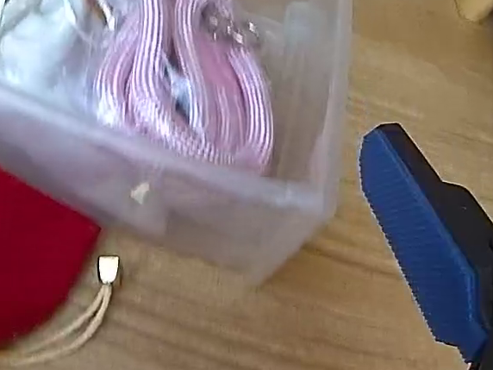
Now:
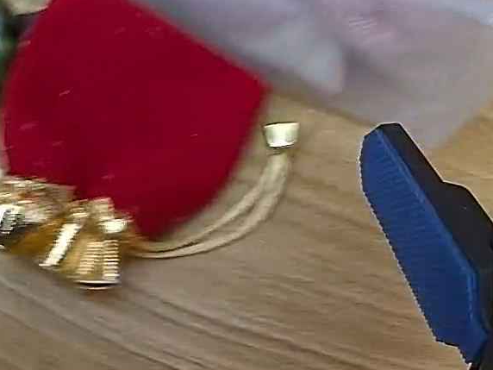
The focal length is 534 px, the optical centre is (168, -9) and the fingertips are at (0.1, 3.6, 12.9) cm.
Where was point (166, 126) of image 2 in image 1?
[4, 261]
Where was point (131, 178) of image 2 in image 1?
out of view
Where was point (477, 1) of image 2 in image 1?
[262, 184]
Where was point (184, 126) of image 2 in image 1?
[20, 261]
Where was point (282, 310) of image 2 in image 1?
out of view
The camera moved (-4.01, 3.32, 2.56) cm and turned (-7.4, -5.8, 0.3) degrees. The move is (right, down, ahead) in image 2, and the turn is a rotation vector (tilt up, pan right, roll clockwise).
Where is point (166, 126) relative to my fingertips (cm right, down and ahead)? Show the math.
In image 1: (4, 261)
Lens distortion: too large to triangulate
Estimated depth ≈ 15.6 cm
Right of the camera ≈ -0.1 cm
Down from the camera ≈ 4.1 cm
From the fingertips = (right, down, depth) - fingertips = (-0.1, 4.1, 15.6) - (0.1, 3.6, 12.9) = (-0.2, 0.5, 2.7) cm
Is that point where the fingertips would close? no
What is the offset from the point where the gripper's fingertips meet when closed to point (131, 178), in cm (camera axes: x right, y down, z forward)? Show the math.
In image 1: out of view, so can't triangulate
Estimated depth ≈ 14.4 cm
Right of the camera ≈ -1.0 cm
Down from the camera ≈ 5.3 cm
From the fingertips = (right, down, depth) - fingertips = (-1.0, 5.3, 14.4) - (0.1, 3.6, 12.9) = (-1.1, 1.7, 1.5) cm
Is that point where the fingertips would close? no
